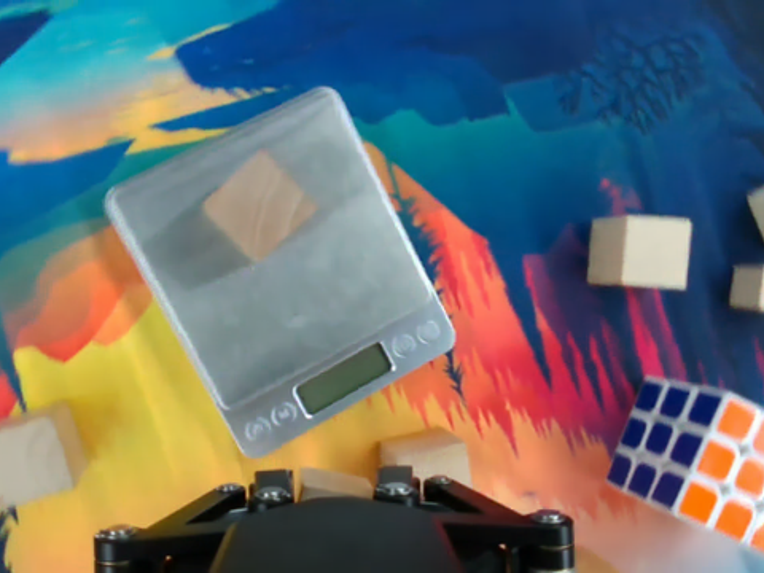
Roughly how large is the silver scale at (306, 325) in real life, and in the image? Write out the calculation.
Actual size ~ 12.6 cm
Edge pixels: (216, 140), (349, 407)
Size in the image = sqrt((349 - 216)**2 + (407 - 140)**2) = 298 px
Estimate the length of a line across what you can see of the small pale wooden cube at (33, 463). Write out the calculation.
Actual size ~ 3.2 cm
Edge pixels: (19, 415), (44, 496)
Size in the image = sqrt((44 - 19)**2 + (496 - 415)**2) = 85 px
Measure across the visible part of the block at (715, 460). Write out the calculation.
Actual size ~ 5.4 cm
Edge pixels: (687, 522), (744, 399)
Size in the image = sqrt((744 - 687)**2 + (522 - 399)**2) = 136 px
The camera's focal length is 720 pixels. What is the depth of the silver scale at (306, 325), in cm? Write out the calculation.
Distance = focal length * actual size / size in the image = 720 * 12.6 / 298 = 30.4 cm
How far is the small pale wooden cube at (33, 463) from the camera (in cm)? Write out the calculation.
Distance = focal length * actual size / size in the image = 720 * 3.2 / 85 = 27.1 cm
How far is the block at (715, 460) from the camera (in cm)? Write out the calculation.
Distance = focal length * actual size / size in the image = 720 * 5.4 / 136 = 28.6 cm
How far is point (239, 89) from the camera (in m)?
0.306
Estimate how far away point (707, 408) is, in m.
0.295
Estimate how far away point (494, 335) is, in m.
0.331
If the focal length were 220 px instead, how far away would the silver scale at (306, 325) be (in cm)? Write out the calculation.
Distance = focal length * actual size / size in the image = 220 * 12.6 / 298 = 9.3 cm
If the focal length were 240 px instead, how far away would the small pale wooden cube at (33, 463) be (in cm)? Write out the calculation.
Distance = focal length * actual size / size in the image = 240 * 3.2 / 85 = 9.0 cm
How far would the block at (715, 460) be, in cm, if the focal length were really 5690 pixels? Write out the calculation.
Distance = focal length * actual size / size in the image = 5690 * 5.4 / 136 = 225.9 cm
